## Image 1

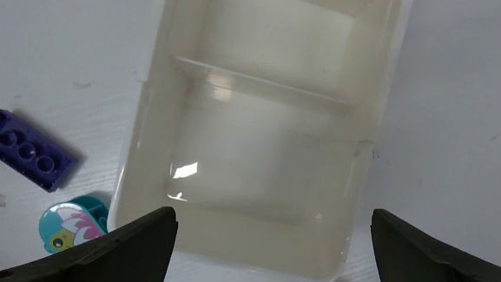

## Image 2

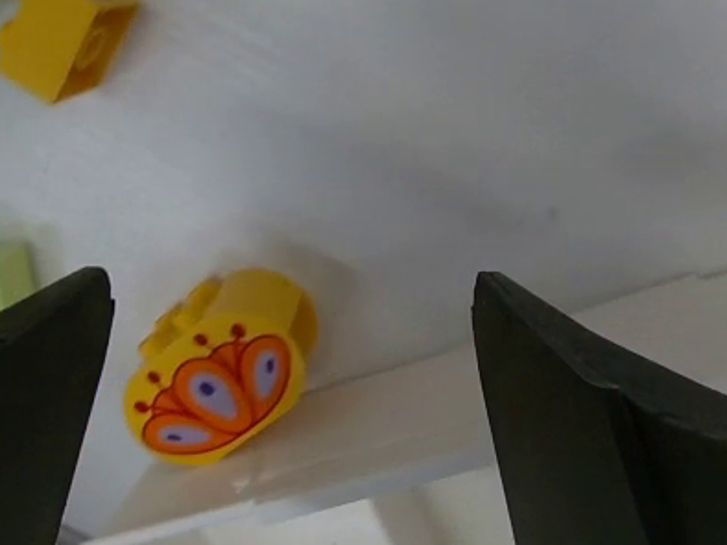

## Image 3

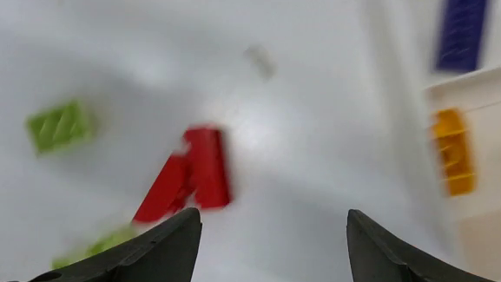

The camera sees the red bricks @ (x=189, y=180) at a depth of 10.1 inches.
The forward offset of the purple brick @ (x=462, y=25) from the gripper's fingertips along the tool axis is 6.2 inches.
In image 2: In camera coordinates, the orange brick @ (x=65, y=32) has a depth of 7.5 inches.
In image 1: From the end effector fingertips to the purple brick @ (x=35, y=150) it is 8.6 inches.
